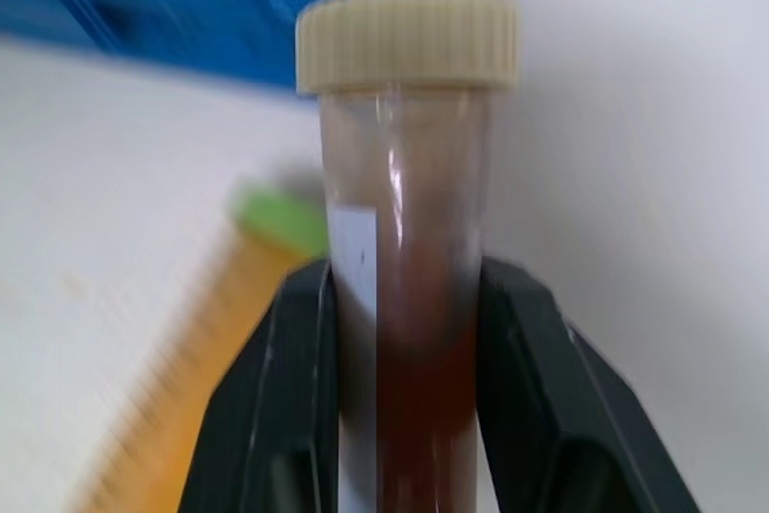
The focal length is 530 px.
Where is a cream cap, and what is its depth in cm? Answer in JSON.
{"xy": [446, 37], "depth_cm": 7.0}
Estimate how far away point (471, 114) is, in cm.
7.5
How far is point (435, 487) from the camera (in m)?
0.082
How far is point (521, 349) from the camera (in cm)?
6.7
